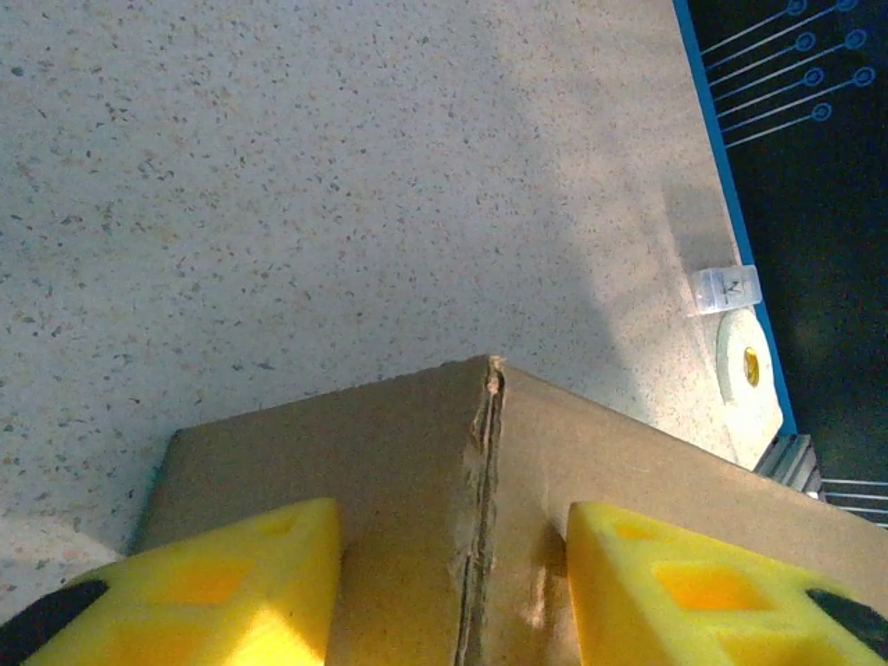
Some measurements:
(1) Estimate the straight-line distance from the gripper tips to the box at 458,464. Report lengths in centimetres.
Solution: 1.6 cm.
